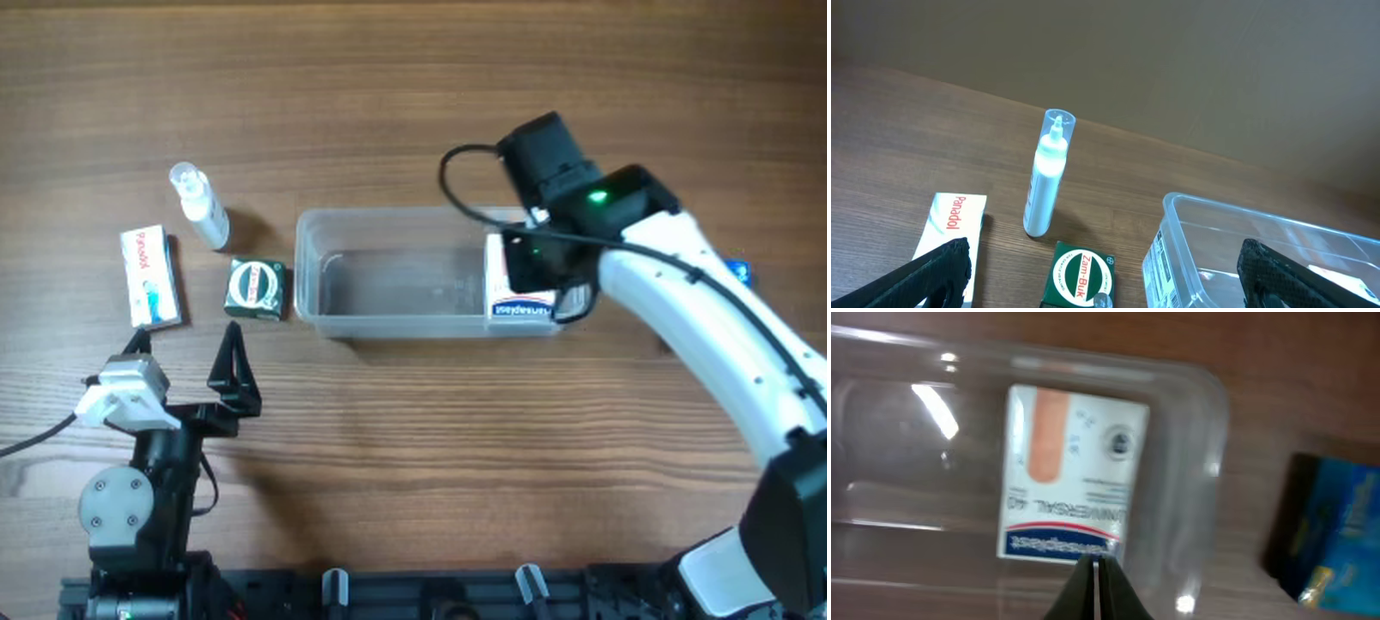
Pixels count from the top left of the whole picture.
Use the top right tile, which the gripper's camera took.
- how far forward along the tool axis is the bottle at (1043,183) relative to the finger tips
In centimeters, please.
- 15.6 centimeters.
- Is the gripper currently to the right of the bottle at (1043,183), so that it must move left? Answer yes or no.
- Yes.
